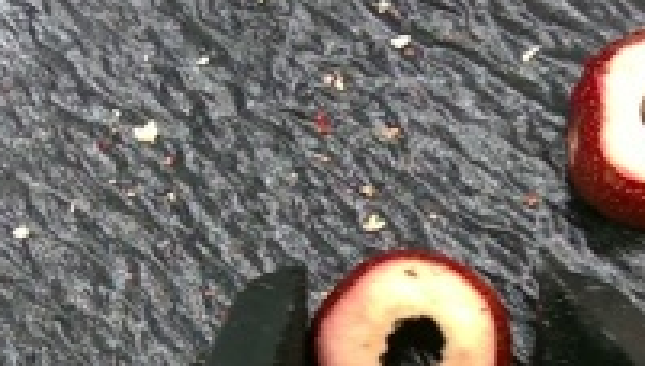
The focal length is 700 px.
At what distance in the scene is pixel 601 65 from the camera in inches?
4.02

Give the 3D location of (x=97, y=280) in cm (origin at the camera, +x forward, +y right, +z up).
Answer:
(12.8, -4.1, -1.8)

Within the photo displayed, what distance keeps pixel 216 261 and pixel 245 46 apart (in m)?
0.042

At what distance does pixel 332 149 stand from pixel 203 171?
0.081ft

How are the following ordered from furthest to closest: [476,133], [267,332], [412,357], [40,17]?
[40,17] → [476,133] → [412,357] → [267,332]

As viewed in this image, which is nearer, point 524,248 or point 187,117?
point 524,248

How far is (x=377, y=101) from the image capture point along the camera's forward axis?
5.09 inches

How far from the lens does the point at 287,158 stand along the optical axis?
0.130 meters

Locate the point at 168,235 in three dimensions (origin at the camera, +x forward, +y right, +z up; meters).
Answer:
(0.130, -0.028, -0.010)

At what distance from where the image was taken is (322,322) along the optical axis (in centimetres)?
9.7

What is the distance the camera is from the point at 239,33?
0.456ft

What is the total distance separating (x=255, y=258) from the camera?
12.6cm

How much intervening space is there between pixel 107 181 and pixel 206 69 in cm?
2.9

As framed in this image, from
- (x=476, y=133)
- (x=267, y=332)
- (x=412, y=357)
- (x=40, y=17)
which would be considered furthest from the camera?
(x=40, y=17)

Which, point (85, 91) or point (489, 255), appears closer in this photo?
point (489, 255)

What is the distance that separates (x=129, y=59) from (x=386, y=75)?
5.0 cm

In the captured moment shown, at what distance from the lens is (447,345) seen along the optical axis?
96mm

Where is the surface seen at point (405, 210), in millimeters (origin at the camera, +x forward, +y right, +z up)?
(122, 15, -5)

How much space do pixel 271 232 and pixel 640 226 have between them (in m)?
0.062

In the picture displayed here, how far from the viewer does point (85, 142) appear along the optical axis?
137mm

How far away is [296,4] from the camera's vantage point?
0.138 m

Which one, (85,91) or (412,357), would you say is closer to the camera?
(412,357)

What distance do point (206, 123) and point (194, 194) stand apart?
1.4 centimetres
